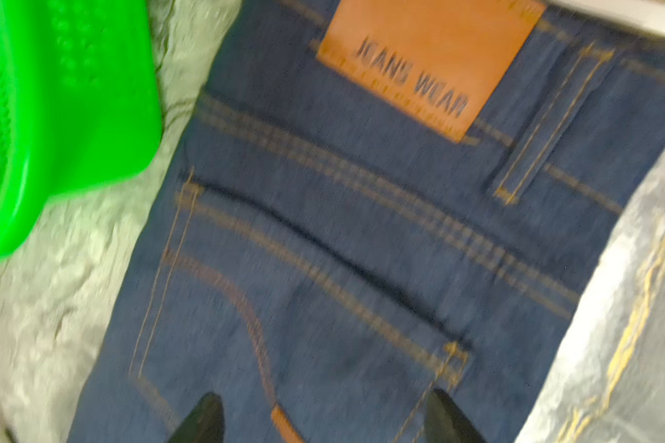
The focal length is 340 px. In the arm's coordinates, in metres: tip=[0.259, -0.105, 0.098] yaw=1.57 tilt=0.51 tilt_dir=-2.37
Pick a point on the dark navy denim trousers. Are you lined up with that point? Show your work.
Dark navy denim trousers: pixel (360, 262)
Where the gripper would land: (385, 315)
Error right in the image ≈ -0.014 m
Error up in the image ≈ 0.023 m
Image right, in the arm's axes = (cos(yaw), sin(yaw)) = (cos(1.57), sin(1.57)) = (0.001, 1.000)
Image up, in the arm's axes = (-sin(yaw), cos(yaw)) = (-1.000, 0.001)
Move = error right × image right + error up × image up = -0.014 × (0.001, 1.000) + 0.023 × (-1.000, 0.001) = (-0.023, -0.014) m
Goal = tip + move = (0.259, -0.105) + (-0.023, -0.014) = (0.236, -0.119) m
Distance to move = √((-0.023)² + (-0.014)²) = 0.027 m
Lined up (within 0.02 m)? 0.027 ≥ 0.02, so no
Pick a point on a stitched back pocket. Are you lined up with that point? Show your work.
Stitched back pocket: pixel (265, 325)
Where the gripper would land: (385, 315)
Error right in the image ≈ -0.066 m
Error up in the image ≈ -0.014 m
Image right, in the arm's axes = (cos(yaw), sin(yaw)) = (cos(1.57), sin(1.57)) = (0.001, 1.000)
Image up, in the arm's axes = (-sin(yaw), cos(yaw)) = (-1.000, 0.001)
Move = error right × image right + error up × image up = -0.066 × (0.001, 1.000) + (-0.014) × (-1.000, 0.001) = (0.014, -0.066) m
Goal = tip + move = (0.259, -0.105) + (0.014, -0.066) = (0.273, -0.171) m
Distance to move = √(0.014² + (-0.066)²) = 0.067 m
Lined up (within 0.02 m)? 0.067 ≥ 0.02, so no
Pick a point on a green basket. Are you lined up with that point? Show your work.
Green basket: pixel (44, 119)
Where the gripper would land: (385, 315)
Error right in the image ≈ -0.108 m
Error up in the image ≈ 0.080 m
Image right, in the arm's axes = (cos(yaw), sin(yaw)) = (cos(1.57), sin(1.57)) = (0.001, 1.000)
Image up, in the arm's axes = (-sin(yaw), cos(yaw)) = (-1.000, 0.001)
Move = error right × image right + error up × image up = -0.108 × (0.001, 1.000) + 0.080 × (-1.000, 0.001) = (-0.080, -0.108) m
Goal = tip + move = (0.259, -0.105) + (-0.080, -0.108) = (0.179, -0.213) m
Distance to move = √((-0.080)² + (-0.108)²) = 0.134 m
Lined up (within 0.02 m)? 0.134 ≥ 0.02, so no
